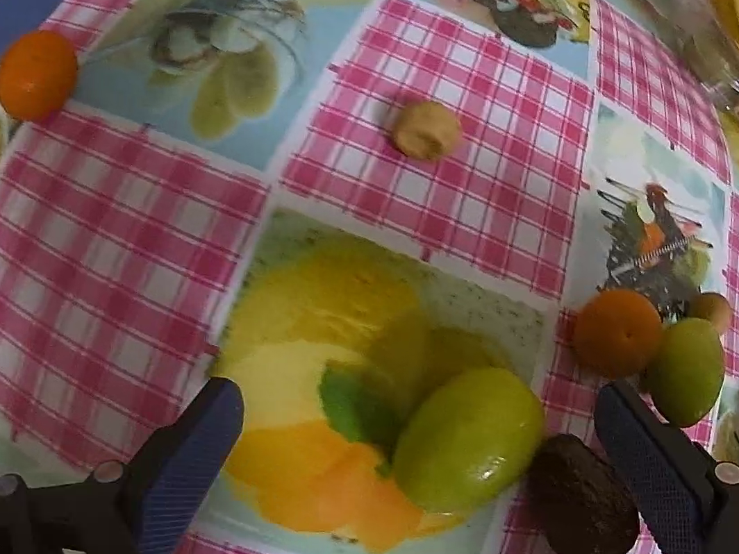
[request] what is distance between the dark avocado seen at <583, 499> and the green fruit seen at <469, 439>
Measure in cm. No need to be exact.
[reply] 6
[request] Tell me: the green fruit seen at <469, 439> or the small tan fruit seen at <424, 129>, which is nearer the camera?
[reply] green fruit
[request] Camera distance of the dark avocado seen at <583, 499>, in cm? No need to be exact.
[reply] 12
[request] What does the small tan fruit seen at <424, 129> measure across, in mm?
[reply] 27
